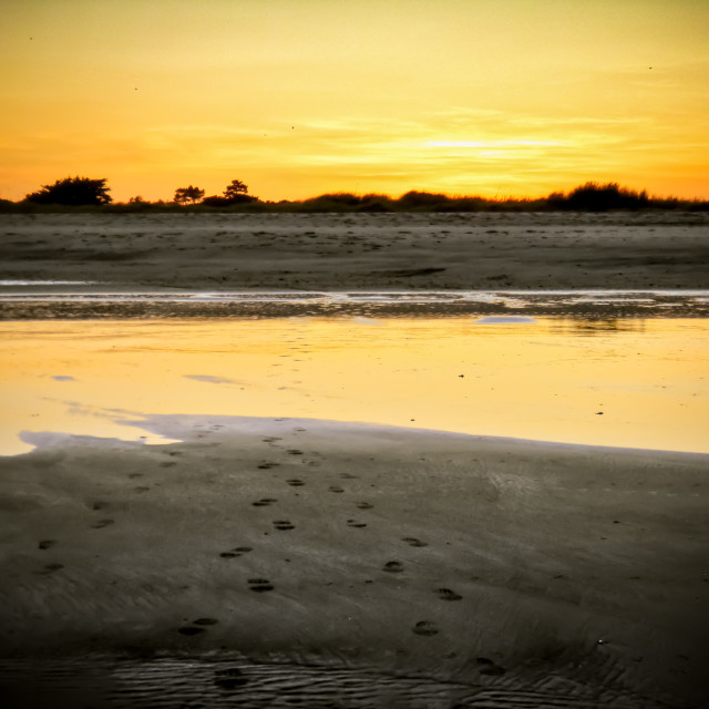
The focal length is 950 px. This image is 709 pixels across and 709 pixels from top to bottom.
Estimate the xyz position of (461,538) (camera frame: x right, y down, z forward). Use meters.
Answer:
(0.42, 0.73, 3.75)

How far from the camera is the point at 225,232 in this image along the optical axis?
2683 cm

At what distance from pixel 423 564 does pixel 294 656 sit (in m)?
0.80

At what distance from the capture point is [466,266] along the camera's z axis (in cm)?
2183

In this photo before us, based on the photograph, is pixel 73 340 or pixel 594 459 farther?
pixel 73 340

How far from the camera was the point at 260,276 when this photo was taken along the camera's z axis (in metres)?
20.6

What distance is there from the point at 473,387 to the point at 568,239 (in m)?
19.4

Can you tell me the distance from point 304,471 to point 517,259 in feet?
60.7

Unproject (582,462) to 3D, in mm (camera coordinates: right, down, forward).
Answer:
(1183, 561, 4949)

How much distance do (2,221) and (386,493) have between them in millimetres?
29167

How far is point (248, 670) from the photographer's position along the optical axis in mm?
2727

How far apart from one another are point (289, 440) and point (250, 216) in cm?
2813

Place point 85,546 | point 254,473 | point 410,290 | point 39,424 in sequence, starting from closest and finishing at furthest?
point 85,546 < point 254,473 < point 39,424 < point 410,290

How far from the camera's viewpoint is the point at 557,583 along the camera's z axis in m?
3.32

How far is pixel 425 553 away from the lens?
3586 millimetres

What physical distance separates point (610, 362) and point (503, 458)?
392cm

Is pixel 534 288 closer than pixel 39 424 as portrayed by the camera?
No

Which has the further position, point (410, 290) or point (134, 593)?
point (410, 290)

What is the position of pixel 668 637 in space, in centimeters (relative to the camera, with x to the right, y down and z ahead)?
(96, 87, 292)

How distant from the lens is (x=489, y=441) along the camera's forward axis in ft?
17.9

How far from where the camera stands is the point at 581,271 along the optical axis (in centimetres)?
2150

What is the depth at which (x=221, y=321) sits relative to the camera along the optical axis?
40.8 ft

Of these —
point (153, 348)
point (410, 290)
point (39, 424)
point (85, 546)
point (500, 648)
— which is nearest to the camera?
point (500, 648)
